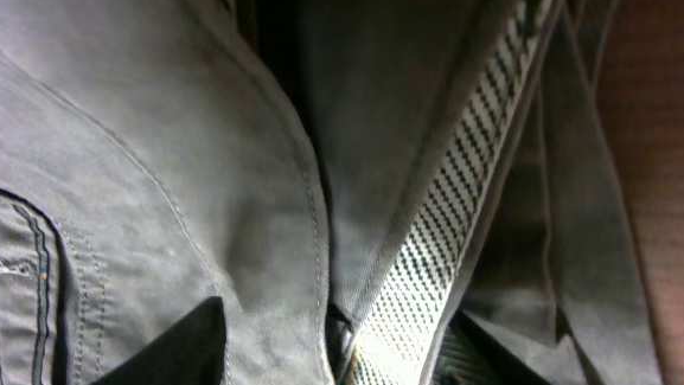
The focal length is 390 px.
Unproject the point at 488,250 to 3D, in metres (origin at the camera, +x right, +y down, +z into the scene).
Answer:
(0.034, 0.014, 0.092)

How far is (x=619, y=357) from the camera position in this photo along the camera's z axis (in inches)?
3.87

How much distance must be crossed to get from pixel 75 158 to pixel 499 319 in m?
0.128

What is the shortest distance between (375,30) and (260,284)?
0.227 ft

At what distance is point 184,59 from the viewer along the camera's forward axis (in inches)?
3.44

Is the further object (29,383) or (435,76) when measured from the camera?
(29,383)

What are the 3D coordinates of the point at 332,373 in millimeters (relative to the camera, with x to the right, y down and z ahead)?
(-3, 51, 109)

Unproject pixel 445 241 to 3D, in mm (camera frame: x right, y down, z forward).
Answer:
(21, 10, 80)

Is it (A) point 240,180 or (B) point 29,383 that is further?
(B) point 29,383

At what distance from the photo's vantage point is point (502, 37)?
6.4cm

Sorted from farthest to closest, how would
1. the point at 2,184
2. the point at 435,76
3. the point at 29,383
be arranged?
the point at 29,383 > the point at 2,184 > the point at 435,76

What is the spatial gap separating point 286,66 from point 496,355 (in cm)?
7.0

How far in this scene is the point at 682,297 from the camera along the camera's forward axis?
8.7cm

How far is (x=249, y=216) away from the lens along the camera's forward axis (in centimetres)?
9.8

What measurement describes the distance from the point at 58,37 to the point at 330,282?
3.57 inches

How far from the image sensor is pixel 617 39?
0.068 metres

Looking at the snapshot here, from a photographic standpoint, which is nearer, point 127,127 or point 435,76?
point 435,76

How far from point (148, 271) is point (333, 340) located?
6.6cm

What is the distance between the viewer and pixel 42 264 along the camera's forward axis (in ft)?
0.430

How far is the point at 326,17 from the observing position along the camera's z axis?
76mm

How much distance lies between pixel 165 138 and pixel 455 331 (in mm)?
84

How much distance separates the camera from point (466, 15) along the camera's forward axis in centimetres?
6.6

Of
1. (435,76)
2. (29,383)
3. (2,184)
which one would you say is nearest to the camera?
(435,76)
